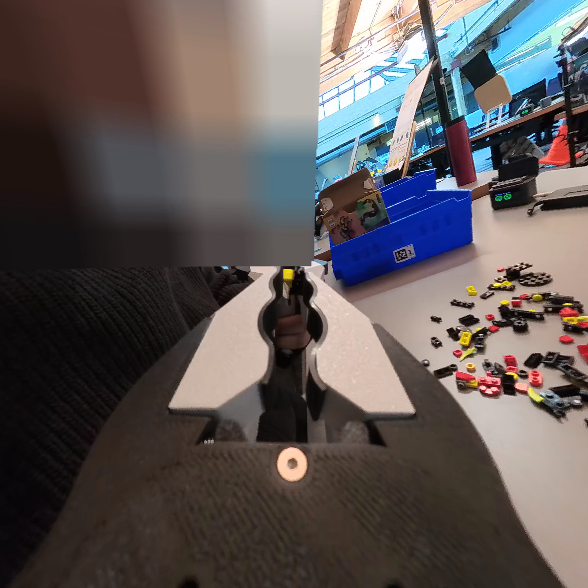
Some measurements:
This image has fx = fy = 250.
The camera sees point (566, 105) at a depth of 155.6 cm.
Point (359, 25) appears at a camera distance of 458.5 cm.
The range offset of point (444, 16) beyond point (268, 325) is 483.7 cm.
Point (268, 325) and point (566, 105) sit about 256.0 cm from each other.
